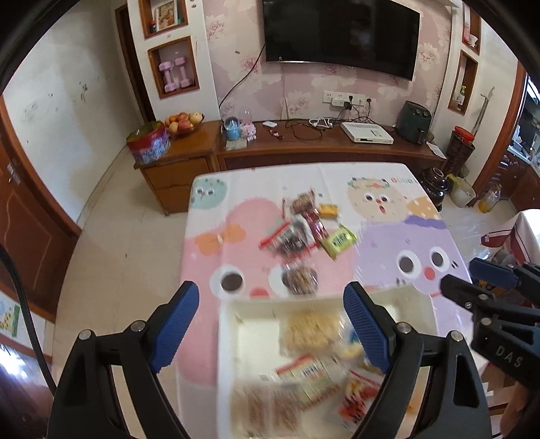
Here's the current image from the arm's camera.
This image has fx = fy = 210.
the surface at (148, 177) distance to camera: 105.0cm
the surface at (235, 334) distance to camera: 28.9cm
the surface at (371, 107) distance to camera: 123.5cm
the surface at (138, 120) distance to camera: 218.9cm
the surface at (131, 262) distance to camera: 112.9cm
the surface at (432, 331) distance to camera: 20.5cm
